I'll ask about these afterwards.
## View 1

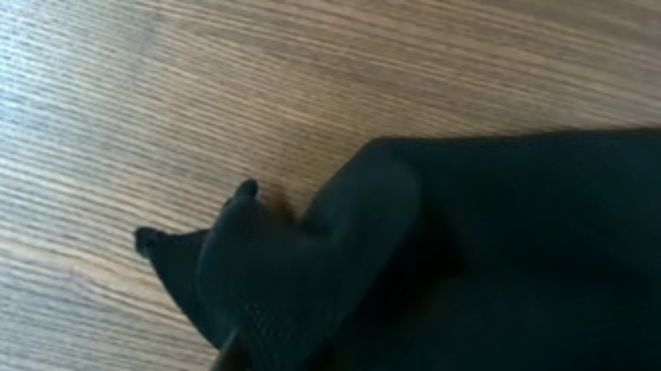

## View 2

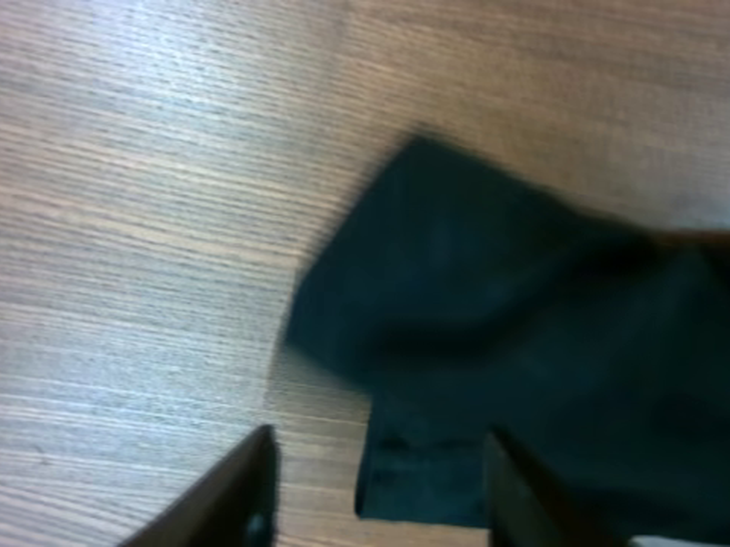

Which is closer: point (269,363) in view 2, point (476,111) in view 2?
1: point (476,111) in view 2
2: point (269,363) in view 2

1

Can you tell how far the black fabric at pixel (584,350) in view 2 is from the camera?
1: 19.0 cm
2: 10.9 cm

1

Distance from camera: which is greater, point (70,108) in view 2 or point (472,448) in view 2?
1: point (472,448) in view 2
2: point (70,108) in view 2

1

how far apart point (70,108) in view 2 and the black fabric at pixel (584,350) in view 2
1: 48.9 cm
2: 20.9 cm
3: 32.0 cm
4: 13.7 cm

2

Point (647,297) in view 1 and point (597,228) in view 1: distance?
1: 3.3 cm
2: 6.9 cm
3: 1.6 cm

1

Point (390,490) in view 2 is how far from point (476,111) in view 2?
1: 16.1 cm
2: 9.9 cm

1

